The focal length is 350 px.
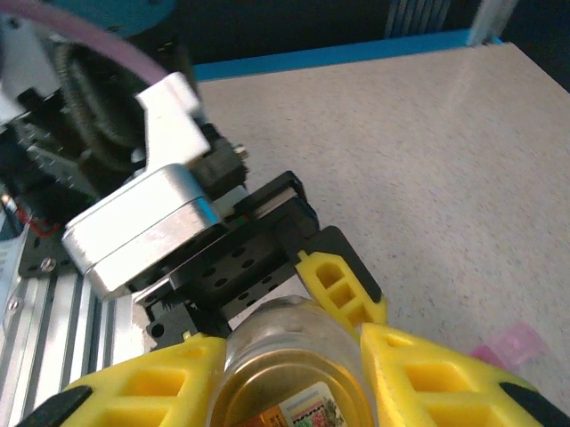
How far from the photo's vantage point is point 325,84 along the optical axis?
59.7 centimetres

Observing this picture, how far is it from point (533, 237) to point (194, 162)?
447 millimetres

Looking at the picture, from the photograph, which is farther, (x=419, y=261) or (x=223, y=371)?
(x=419, y=261)

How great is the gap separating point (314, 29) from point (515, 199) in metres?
0.459

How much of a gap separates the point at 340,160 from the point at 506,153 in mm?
240

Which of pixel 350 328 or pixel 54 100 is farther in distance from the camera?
pixel 54 100

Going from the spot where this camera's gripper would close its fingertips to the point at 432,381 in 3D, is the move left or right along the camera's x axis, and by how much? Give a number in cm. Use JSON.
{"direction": "right", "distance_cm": 2.6}

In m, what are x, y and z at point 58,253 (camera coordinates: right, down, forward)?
(-0.260, 0.041, 0.394)

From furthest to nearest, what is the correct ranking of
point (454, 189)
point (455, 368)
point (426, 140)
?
point (426, 140) → point (454, 189) → point (455, 368)

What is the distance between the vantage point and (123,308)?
0.372 metres

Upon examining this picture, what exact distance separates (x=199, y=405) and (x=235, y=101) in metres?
0.562

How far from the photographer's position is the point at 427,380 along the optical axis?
66 millimetres

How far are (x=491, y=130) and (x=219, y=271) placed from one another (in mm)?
523

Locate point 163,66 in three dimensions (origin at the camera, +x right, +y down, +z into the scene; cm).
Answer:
(-5.5, -6.8, 15.6)

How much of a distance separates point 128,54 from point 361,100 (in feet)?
1.646

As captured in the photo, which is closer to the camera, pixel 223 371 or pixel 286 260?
pixel 223 371

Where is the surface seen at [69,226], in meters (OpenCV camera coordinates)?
(-0.063, 0.003, 0.101)

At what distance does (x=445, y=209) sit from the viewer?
0.441 m

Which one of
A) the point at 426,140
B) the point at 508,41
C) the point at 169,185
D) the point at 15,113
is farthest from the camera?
the point at 508,41

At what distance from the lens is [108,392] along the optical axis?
6.0 cm

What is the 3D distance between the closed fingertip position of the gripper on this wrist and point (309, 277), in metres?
0.059

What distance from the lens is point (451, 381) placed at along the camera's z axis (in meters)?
0.066

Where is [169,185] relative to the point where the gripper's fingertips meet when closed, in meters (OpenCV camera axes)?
(-0.035, -0.044, 0.008)

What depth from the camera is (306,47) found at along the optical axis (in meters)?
0.677

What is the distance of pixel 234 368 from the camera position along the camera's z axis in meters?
0.069

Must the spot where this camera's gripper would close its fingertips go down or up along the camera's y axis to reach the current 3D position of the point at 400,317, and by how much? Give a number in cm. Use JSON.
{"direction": "down", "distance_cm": 6.9}

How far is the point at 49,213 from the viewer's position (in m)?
0.395
